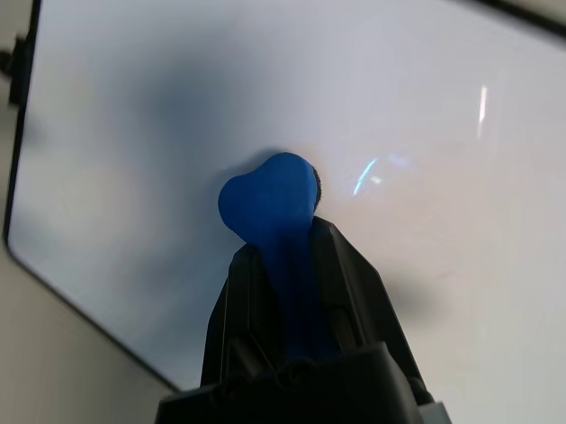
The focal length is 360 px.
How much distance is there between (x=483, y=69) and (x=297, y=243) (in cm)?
8.2

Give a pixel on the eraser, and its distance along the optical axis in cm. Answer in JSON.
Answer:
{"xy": [266, 199], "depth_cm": 12.0}

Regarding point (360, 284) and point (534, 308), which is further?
point (534, 308)

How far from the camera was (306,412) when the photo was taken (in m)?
0.06

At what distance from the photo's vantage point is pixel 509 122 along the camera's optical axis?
117 millimetres

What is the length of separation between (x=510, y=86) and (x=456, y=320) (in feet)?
0.31

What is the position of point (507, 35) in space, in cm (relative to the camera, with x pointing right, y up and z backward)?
(6.9, 5.5, -10.9)

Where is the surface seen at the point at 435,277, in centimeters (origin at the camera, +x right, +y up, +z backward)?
(6.2, -2.7, -14.5)

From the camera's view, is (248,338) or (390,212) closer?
(248,338)

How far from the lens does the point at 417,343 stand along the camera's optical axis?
0.524 ft

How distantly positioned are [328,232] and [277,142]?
0.165 feet

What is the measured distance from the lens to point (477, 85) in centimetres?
11.5

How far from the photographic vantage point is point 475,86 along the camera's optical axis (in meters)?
0.12

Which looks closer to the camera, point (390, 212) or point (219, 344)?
point (219, 344)

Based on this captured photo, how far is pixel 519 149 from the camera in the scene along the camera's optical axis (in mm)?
119

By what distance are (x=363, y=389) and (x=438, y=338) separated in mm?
113

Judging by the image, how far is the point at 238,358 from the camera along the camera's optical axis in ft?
0.28

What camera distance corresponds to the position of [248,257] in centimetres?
11.5
